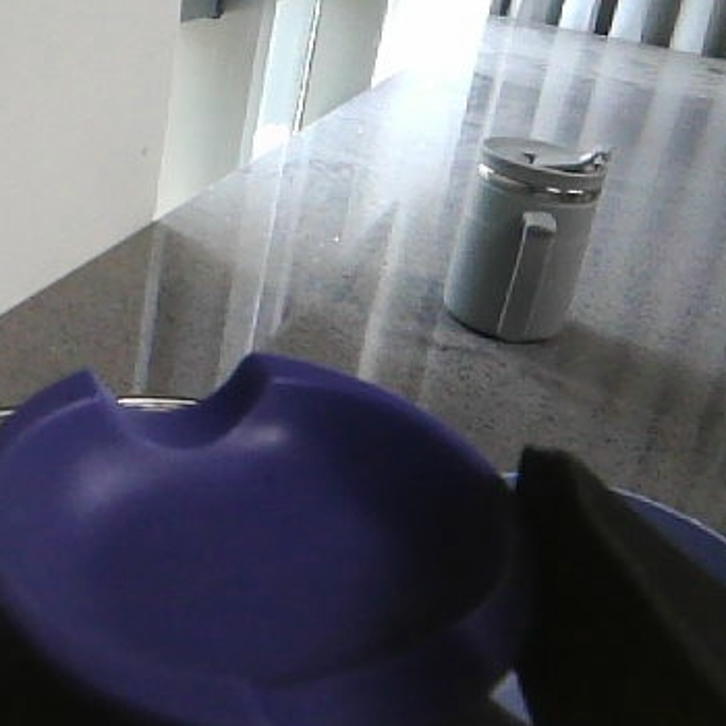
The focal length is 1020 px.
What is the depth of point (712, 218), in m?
1.05
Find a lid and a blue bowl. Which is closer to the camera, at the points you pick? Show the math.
Lid: at (529, 160), depth ≈ 70.4 cm
Blue bowl: at (274, 565), depth ≈ 10.1 cm
Depths: 10.1 < 70.4
Closer to the camera: blue bowl
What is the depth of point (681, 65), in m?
2.05
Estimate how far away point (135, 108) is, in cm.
71.4
